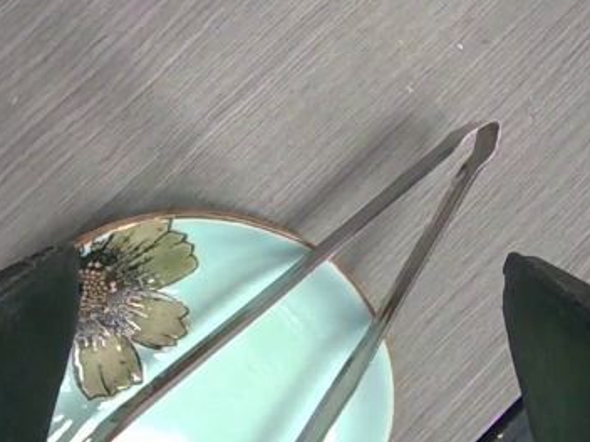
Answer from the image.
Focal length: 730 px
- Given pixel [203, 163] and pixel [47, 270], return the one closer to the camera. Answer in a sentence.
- Of pixel [203, 163] and pixel [47, 270], the one in front from the camera's view is pixel [47, 270].
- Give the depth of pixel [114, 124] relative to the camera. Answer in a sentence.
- The distance from the camera to pixel [114, 124] is 32.2 cm.
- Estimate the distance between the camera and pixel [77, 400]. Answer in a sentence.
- The distance from the camera to pixel [77, 400] comes out to 33.4 cm.
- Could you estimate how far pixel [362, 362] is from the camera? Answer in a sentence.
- The distance from the camera to pixel [362, 362] is 33.7 cm.
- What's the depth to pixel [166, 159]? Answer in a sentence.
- Pixel [166, 159] is at a depth of 33.1 cm.
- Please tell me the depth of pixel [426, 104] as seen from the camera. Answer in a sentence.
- From the lens, pixel [426, 104] is about 36.0 cm away.
